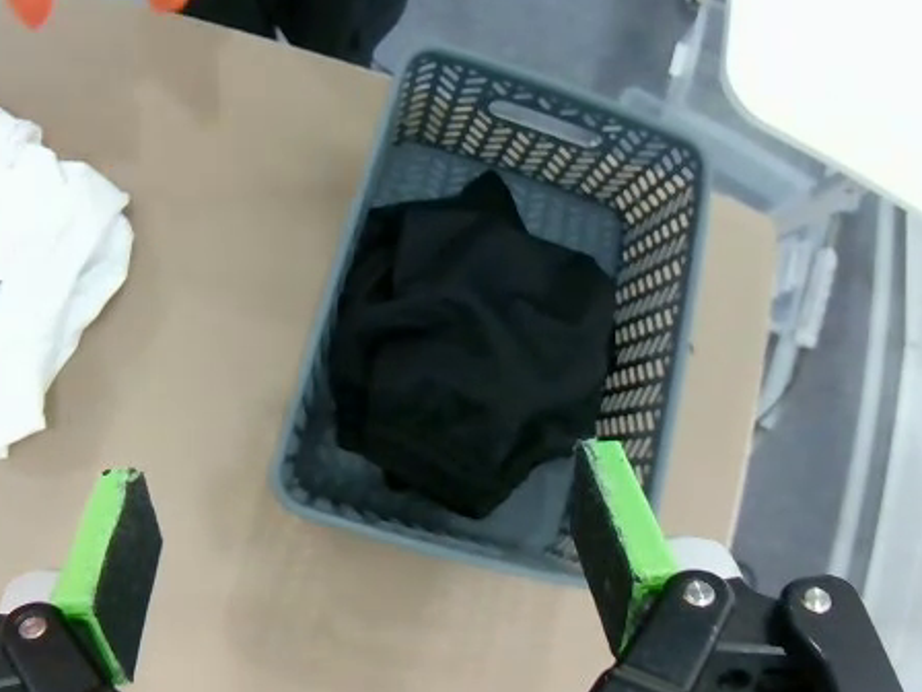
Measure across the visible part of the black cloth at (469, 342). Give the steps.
Real size ~ 16.1 cm
Opposite edges: (338, 315), (606, 371)
Apparent size = sqrt((606 - 338)**2 + (371 - 315)**2) = 274 px
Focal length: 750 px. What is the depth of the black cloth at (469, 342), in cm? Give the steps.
Depth = focal length * real size / apparent size = 750 * 16.1 / 274 = 44.1 cm
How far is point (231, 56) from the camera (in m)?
0.580
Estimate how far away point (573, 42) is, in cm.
166.8
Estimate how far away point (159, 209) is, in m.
0.540
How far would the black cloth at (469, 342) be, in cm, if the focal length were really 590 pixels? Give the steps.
Depth = focal length * real size / apparent size = 590 * 16.1 / 274 = 34.7 cm
